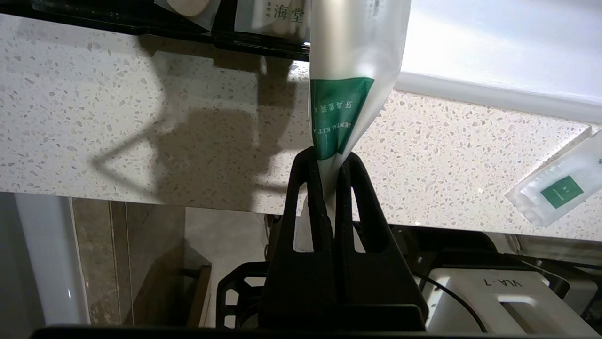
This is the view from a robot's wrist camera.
hey which is further back, point (x=440, y=326) or point (x=99, y=277) Answer: Point (x=99, y=277)
Find which of point (x=319, y=60) and point (x=458, y=206) lies farther from the camera. Answer: Point (x=458, y=206)
What's the camera's distance to point (x=514, y=133), in inches? Answer: 11.1 in
What depth would a depth sensor at the camera report for point (x=268, y=189), in inches? Answer: 11.0 in
how far is point (x=319, y=60) from point (x=458, y=206) in real life
Measure in inches. Answer: 10.1 in
What distance is point (x=471, y=181) from the camera at, in inches? Answer: 11.8 in
Estimate the distance that separates point (x=440, y=326) and point (x=99, y=277). Measure in inches. Answer: 25.2 in
